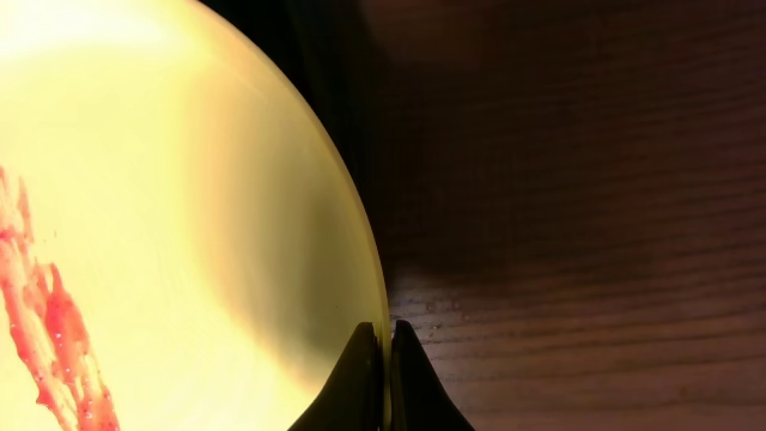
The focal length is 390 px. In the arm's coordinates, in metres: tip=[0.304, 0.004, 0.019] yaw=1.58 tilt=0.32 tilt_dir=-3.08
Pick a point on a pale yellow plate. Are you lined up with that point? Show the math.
Pale yellow plate: pixel (169, 150)
Going straight down, the gripper lands at: (381, 306)
Error right in the image ≈ -0.058 m
Error up in the image ≈ 0.051 m
Image right, in the arm's axes = (cos(yaw), sin(yaw)) = (cos(1.58), sin(1.58)) = (-0.009, 1.000)
Image up, in the arm's axes = (-sin(yaw), cos(yaw)) = (-1.000, -0.009)
Move = error right × image right + error up × image up = -0.058 × (-0.009, 1.000) + 0.051 × (-1.000, -0.009) = (-0.050, -0.058) m
Target = tip + move = (0.304, 0.004) + (-0.050, -0.058) = (0.254, -0.054) m
Length of the move = √((-0.050)² + (-0.058)²) = 0.077 m
Lined up (within 0.02 m)? 0.077 ≥ 0.02, so no
